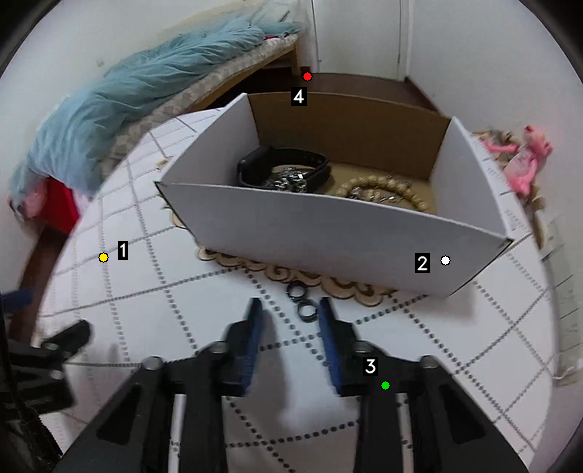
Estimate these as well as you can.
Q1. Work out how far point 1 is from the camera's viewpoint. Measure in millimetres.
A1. approximately 173 millimeters

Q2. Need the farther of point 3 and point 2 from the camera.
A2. point 2

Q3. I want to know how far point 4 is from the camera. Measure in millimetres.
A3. approximately 1661 millimeters

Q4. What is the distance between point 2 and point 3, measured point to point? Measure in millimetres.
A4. approximately 68 millimeters

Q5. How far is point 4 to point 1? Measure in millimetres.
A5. approximately 2220 millimeters

